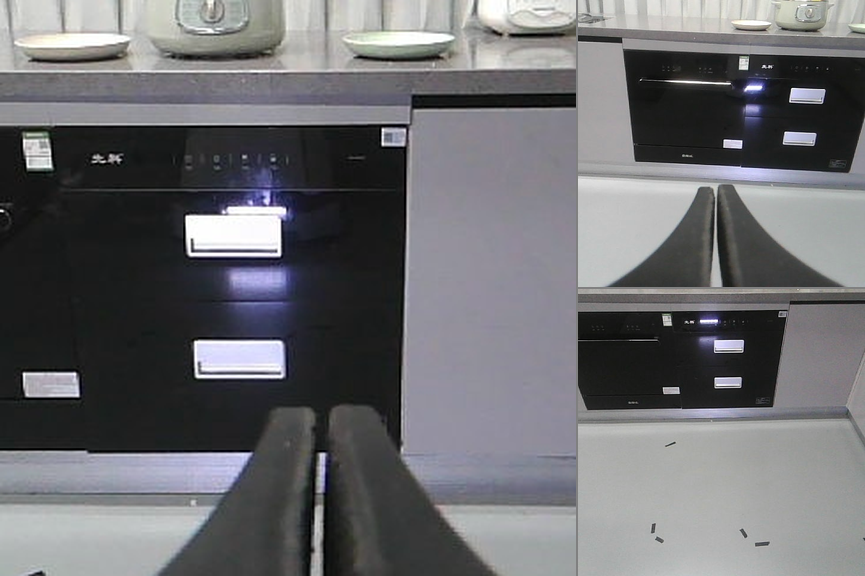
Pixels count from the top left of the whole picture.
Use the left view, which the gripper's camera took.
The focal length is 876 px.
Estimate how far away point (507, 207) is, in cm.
146.0
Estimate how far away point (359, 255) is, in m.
1.510
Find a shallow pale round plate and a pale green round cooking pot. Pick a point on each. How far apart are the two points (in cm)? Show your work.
Shallow pale round plate: pixel (73, 45), depth ~ 158.7 cm
Pale green round cooking pot: pixel (214, 20), depth ~ 145.4 cm
Gap across the image ~ 27.1 cm
Depth gap = 158.7 - 145.4 = 13.3 cm
Distance = sqrt(gap across the image**2 + depth gap**2) = sqrt(27.1**2 + 13.3**2) = 30.2 cm
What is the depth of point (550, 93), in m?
1.398
